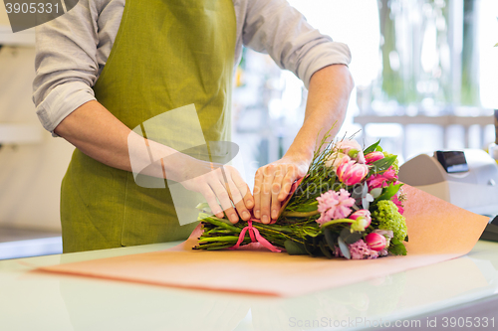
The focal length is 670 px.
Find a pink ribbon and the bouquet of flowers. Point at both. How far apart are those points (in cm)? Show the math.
Pink ribbon: at (254, 238), depth ≈ 118.2 cm
Bouquet of flowers: at (328, 209), depth ≈ 105.6 cm
Offset across the image ≈ 13.0 cm
Depth offset = 118.2 - 105.6 = 12.6 cm
Distance = sqrt(offset across the image^2 + depth offset^2) = sqrt(13.0^2 + 12.6^2) = 18.1 cm
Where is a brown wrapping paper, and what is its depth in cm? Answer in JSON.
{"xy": [296, 272], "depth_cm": 96.9}
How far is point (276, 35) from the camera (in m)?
1.566
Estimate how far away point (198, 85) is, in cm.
145.3
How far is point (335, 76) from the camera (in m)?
1.481
